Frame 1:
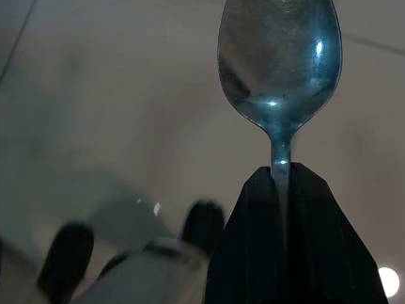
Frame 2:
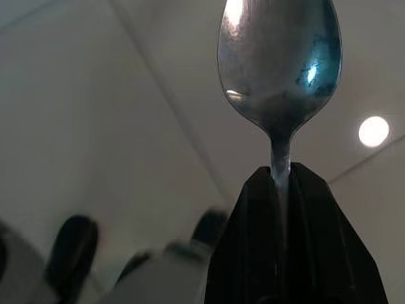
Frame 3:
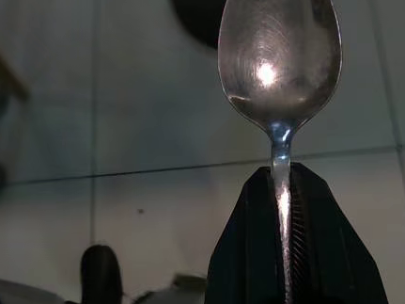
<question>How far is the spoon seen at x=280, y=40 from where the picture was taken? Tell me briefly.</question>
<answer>Somewhere near 11.9 cm.</answer>
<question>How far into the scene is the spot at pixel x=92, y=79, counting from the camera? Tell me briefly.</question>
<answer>Estimated at 82.7 cm.</answer>
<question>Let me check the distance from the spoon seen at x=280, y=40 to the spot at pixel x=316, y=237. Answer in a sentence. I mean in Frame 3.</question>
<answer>That's roughly 6.8 cm.</answer>
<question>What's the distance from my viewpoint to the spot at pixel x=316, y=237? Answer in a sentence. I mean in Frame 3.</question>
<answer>I'd say 7.6 cm.</answer>
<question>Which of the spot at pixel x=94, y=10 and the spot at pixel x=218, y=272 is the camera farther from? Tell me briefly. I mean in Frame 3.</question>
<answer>The spot at pixel x=94, y=10, by depth.</answer>
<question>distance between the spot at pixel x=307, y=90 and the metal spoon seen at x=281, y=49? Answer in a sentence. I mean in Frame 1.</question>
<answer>It's about 1.5 cm.</answer>
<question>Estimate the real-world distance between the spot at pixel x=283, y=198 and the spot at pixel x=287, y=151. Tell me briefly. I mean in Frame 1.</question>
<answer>approx 2.5 cm</answer>
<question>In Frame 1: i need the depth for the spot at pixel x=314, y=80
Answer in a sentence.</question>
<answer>That's 11.4 cm.</answer>
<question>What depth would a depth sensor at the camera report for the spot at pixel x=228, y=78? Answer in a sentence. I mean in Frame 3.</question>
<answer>Its depth is about 13.0 cm.</answer>
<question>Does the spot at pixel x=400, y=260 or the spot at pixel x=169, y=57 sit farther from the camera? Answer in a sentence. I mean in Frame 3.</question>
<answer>The spot at pixel x=169, y=57 is farther.</answer>
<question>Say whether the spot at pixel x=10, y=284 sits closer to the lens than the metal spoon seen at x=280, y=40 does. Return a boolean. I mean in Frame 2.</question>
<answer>False</answer>
